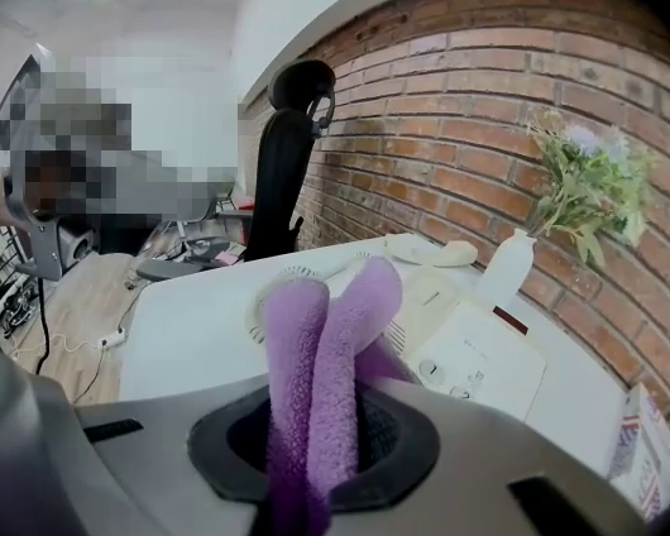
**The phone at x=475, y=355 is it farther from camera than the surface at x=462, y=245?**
No

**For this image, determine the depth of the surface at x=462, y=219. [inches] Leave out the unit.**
15.3

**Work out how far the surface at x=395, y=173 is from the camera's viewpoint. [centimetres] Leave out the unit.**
51.1

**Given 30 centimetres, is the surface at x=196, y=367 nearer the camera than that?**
Yes

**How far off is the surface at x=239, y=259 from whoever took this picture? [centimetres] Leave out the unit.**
82.9

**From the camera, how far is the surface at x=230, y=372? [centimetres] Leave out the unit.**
14.2

